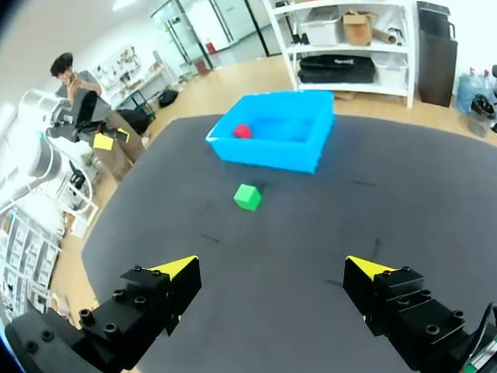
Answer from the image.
Q: Quick one: is the green cube at (248,197) under 3 cm wide?
A: No
Q: From where this photo was taken, how far away is the green cube at (248,197)? Give it in centimetres.
A: 32.0
Q: Checking: how far is the blue plastic box from my camera right now? Give it in centimetres.
A: 44.2
